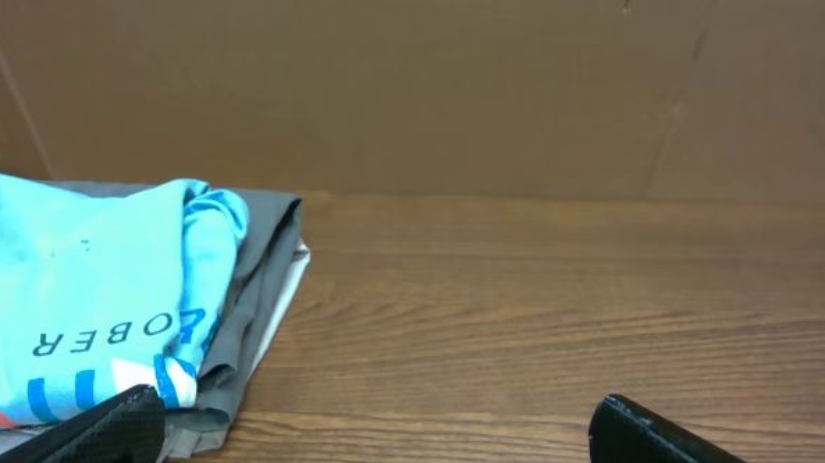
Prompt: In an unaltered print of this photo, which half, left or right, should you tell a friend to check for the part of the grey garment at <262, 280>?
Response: left

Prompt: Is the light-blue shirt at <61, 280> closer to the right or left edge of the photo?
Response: left

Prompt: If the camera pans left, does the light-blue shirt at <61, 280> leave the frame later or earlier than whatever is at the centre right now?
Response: later

